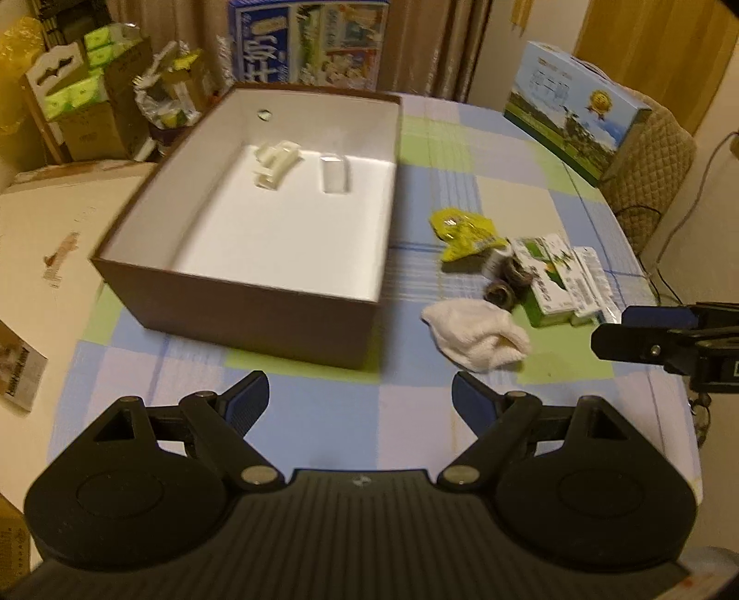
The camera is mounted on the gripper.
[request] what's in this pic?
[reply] A black gripper over a table with a checked cloth, with a large open box holding two small pale items and a few other things beside it.
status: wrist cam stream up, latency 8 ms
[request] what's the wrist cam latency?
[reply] The wrist cam latency is 8 ms.
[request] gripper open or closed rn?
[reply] It's open.
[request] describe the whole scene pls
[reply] A table covered in a blue, green and white checked cloth has a big brown-sided box with a white interior on it, holding a couple of small pale items. To the right are a crumpled pale cloth, a yellow-green packet, some small cartons and a blue and green box with a handle. Cardboard boxes, green packets and curtains are visible in the background.
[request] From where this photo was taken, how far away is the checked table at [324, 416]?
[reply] 11.4 inches
